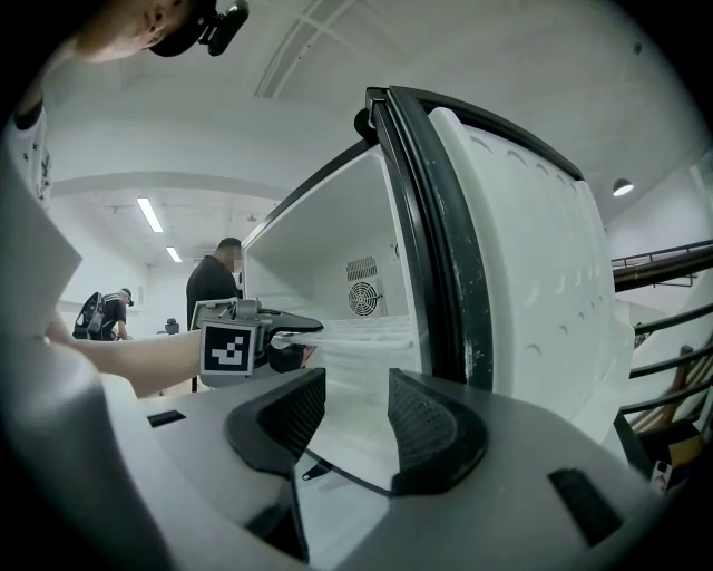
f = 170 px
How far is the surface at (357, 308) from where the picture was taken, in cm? 39.8 centimeters
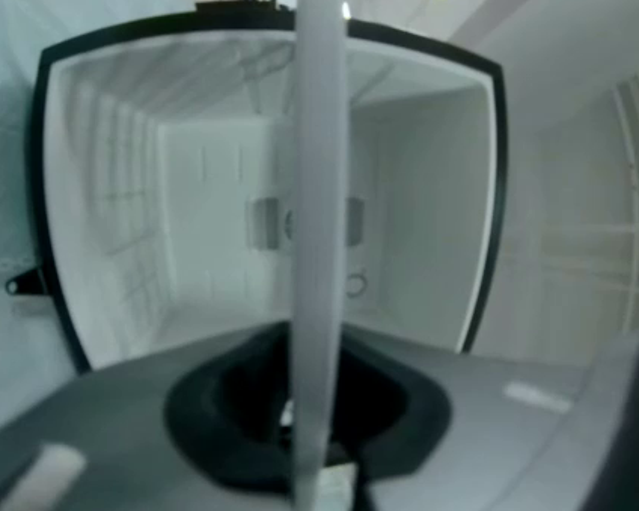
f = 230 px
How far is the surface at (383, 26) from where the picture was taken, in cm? 11.9 centimeters
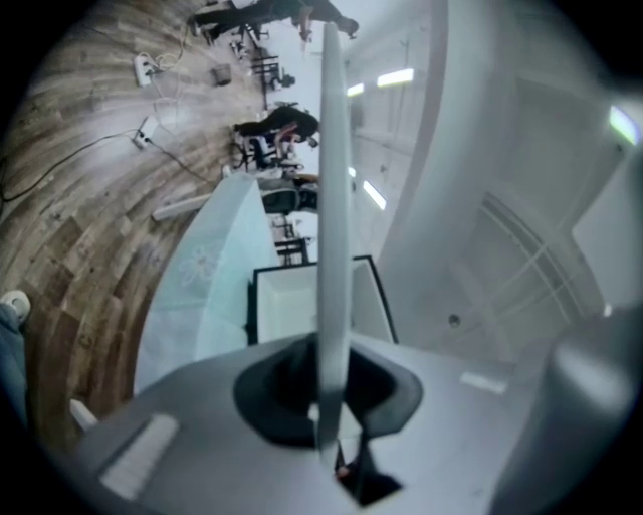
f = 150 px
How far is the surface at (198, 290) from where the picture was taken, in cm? 28.5 centimeters
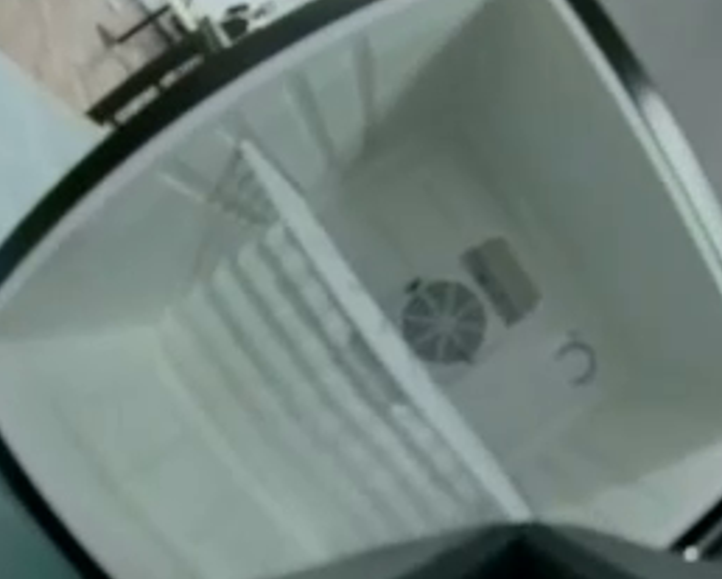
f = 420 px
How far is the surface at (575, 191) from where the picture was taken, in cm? 28.1 centimeters
